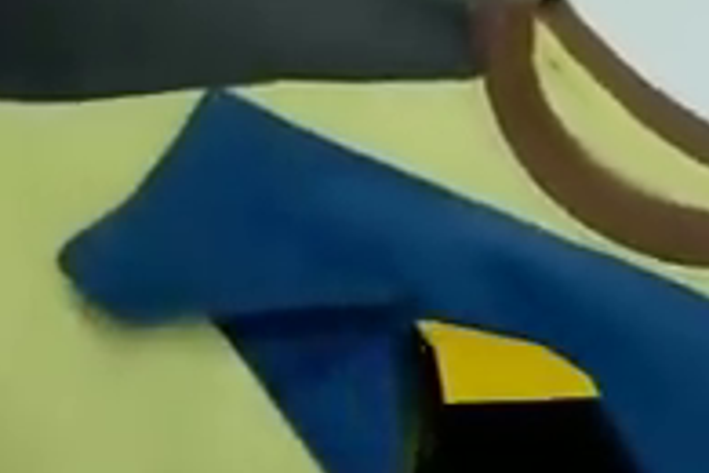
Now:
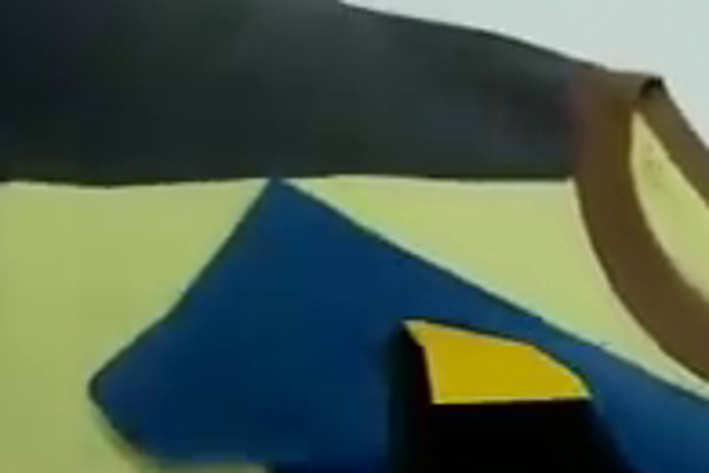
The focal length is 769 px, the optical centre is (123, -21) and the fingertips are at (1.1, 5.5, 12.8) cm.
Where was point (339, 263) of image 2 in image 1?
[275, 154]
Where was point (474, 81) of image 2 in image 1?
[388, 1]
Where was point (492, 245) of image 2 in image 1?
[411, 135]
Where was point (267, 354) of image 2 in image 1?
[213, 227]
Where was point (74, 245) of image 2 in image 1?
[40, 148]
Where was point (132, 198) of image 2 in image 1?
[90, 109]
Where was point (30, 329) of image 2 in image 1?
[2, 217]
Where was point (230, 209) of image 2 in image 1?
[176, 114]
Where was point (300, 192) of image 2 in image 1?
[237, 98]
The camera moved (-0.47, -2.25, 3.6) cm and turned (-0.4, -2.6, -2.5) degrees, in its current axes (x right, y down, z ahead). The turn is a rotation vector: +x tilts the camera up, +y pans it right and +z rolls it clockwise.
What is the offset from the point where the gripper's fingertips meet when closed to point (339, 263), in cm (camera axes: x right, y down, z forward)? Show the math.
Same point in image 1: (275, 154)
Lens distortion: too large to triangulate
Estimated depth ≈ 19.2 cm
Right of the camera ≈ 5.8 cm
Down from the camera ≈ 7.7 cm
From the fingertips = (right, down, depth) - fingertips = (5.8, 7.7, 19.2) - (1.1, 5.5, 12.8) = (4.7, 2.2, 6.4) cm
Between the fingers? no
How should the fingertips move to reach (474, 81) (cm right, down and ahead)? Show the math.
Same point in image 1: (388, 1)
Lens distortion: too large to triangulate
Estimated depth ≈ 22.4 cm
Right of the camera ≈ 11.1 cm
Down from the camera ≈ 3.2 cm
From the fingertips = (right, down, depth) - fingertips = (11.1, 3.2, 22.4) - (1.1, 5.5, 12.8) = (10.0, -2.3, 9.6) cm
Between the fingers? no
